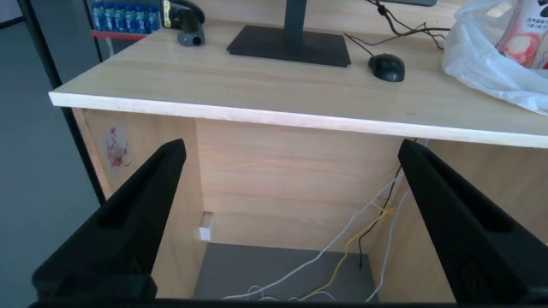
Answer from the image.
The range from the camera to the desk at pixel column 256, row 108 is 34.2 centimetres.
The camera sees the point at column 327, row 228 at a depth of 118.3 centimetres.
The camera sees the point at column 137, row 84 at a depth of 37.7 centimetres.
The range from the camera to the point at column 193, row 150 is 88.5 centimetres.
